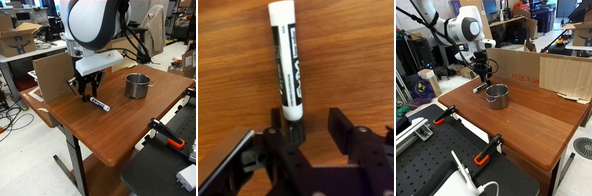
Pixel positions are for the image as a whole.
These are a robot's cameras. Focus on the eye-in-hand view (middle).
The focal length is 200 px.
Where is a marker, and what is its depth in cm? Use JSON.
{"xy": [288, 65], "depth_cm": 16.4}
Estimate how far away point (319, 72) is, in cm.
17.5
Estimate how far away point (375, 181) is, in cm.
8.0
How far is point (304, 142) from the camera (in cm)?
19.9
